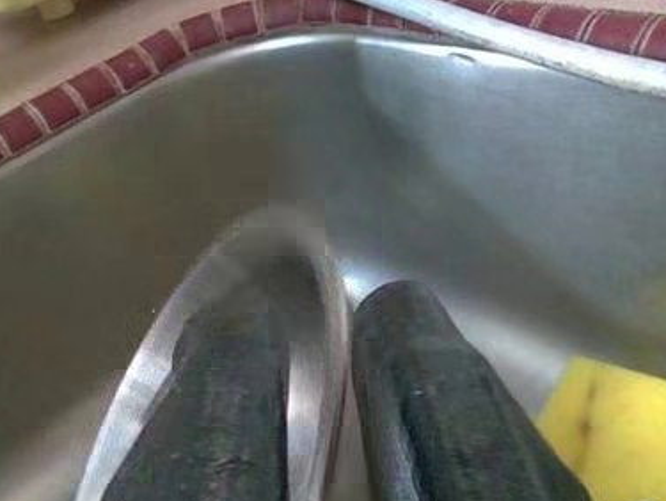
(1) What's the distance to pixel column 610, row 311 from the camera position? Tell me briefly.
Solution: 0.278 metres.
(2) Identify the one closer to the camera: pixel column 624, row 437 or pixel column 111, row 162. Answer in a sentence.
Solution: Pixel column 624, row 437 is in front.
(3) How far off is pixel column 565, row 370 from whoever took this picture? Answer in a sentence.
Solution: That's 0.293 metres.
(4) How far back from the lens is pixel column 523, row 322? Tell me briefly.
Solution: About 0.310 metres from the camera.
(5) Identify the one closer to the camera: pixel column 364, row 173 or pixel column 602, row 299. Answer in a sentence.
Solution: I'd say pixel column 602, row 299.
(6) If you measured straight from pixel column 624, row 437 to pixel column 364, row 173 with a ruler, what would you get? Tell me briefly.
Solution: 0.150 metres or so.
(7) How far do you reckon pixel column 565, row 370 is from pixel column 111, row 162? Answer in a sentence.
Solution: The distance is about 0.209 metres.
